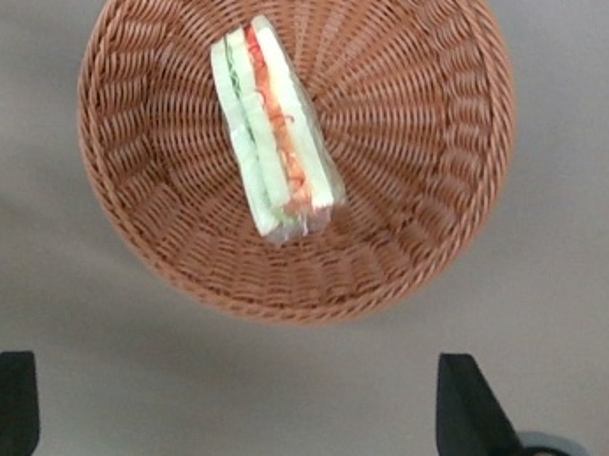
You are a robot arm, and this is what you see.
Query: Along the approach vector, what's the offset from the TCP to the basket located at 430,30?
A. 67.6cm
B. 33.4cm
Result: B. 33.4cm
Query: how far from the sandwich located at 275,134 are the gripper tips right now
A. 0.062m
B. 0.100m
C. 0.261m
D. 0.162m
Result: C. 0.261m
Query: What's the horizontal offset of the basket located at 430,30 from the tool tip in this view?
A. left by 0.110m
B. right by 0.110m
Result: B. right by 0.110m
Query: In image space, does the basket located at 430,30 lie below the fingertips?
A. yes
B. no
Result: B. no
